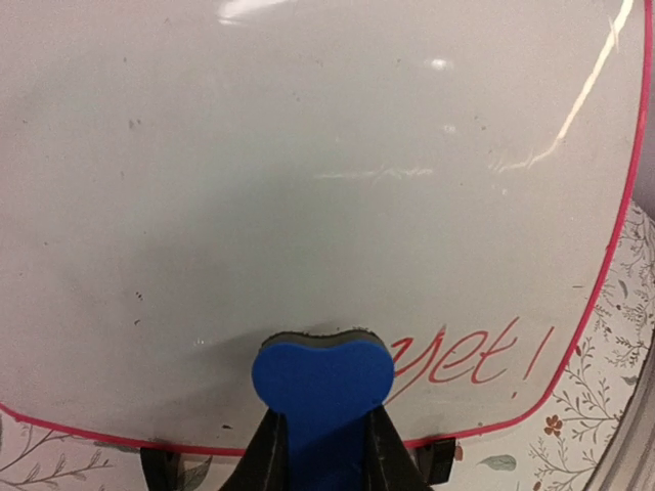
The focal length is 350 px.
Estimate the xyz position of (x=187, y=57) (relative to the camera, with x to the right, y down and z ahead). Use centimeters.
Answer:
(-4.4, -5.8, 9.5)

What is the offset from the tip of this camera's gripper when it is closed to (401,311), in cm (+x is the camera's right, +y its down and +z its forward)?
(3.1, -2.3, 4.5)

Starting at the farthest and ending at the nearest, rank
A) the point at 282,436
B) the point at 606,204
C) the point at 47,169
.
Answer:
the point at 606,204 → the point at 47,169 → the point at 282,436

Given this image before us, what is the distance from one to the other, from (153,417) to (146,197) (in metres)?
0.121

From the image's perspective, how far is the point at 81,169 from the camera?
10.5 centimetres

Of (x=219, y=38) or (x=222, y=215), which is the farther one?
(x=222, y=215)

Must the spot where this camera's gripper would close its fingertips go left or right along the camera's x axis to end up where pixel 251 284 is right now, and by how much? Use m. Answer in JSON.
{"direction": "left", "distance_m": 0.028}

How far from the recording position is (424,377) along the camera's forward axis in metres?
0.157

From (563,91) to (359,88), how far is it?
8.4cm

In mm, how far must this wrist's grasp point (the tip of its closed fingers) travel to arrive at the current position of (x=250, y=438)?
96

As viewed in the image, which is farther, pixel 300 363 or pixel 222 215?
pixel 222 215

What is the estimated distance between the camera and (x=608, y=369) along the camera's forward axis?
229 mm

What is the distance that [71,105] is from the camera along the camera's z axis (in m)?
0.096

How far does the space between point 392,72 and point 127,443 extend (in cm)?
23.0

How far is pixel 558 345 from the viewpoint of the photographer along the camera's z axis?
16.0 cm

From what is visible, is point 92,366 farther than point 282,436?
Yes

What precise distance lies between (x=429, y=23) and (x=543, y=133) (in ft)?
0.202

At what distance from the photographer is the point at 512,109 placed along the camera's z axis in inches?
4.29

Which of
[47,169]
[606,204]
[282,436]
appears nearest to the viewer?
[282,436]

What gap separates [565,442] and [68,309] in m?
0.324

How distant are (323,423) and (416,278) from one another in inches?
2.79

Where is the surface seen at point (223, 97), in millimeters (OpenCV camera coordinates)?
(-32, -45, 101)

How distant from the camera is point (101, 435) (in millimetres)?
158

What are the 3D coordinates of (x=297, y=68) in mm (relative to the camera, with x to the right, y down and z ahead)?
(-9, -54, 100)

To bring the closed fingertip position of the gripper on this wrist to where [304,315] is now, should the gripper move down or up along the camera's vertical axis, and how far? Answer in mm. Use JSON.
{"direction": "up", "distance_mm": 22}

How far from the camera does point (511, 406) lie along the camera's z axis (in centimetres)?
17.8

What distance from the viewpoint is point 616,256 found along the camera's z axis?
1.087ft
